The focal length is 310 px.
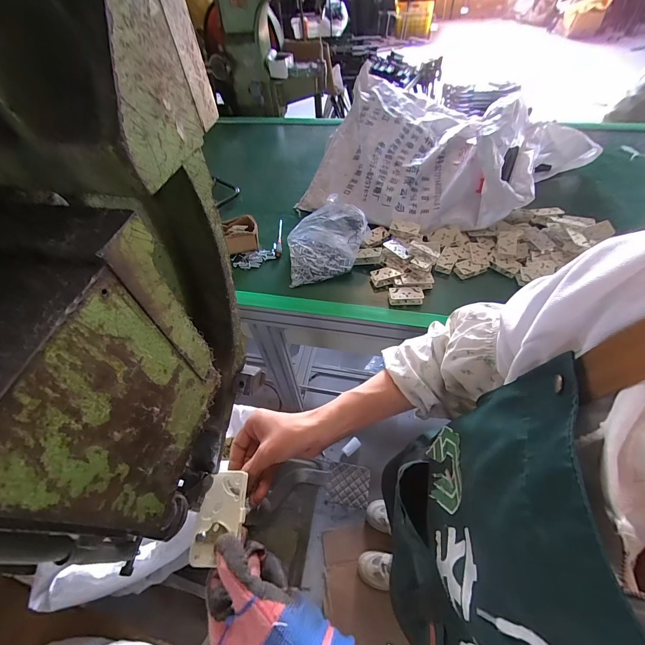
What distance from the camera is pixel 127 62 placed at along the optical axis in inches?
4.49

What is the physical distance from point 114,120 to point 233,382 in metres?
0.19

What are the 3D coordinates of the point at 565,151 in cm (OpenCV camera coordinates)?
(78.0, -55.1, 100.1)

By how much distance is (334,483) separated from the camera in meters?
1.14

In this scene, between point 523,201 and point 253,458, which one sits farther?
point 523,201

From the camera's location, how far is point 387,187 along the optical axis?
2.930 feet

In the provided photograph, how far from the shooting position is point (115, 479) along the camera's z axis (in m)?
0.13

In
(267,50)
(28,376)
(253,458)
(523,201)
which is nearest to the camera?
(28,376)

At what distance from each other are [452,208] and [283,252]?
1.602ft

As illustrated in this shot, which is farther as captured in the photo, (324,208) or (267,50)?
(267,50)

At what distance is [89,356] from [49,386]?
0.64 inches

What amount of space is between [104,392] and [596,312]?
0.26 meters

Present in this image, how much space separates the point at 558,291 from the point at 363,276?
654 millimetres

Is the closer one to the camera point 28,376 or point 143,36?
point 28,376

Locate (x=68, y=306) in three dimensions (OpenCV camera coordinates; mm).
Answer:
(-86, -6, 106)

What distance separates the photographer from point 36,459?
0.10m

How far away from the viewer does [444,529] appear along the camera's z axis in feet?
0.95

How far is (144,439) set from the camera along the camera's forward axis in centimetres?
15.0

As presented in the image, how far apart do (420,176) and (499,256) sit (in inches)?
12.97

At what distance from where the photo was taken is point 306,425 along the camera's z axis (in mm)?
345

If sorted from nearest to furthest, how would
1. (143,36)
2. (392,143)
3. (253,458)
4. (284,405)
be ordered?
1. (143,36)
2. (253,458)
3. (392,143)
4. (284,405)

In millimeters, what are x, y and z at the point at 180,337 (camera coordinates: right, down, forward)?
(-77, 8, 170)

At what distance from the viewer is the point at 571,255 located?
0.77 meters
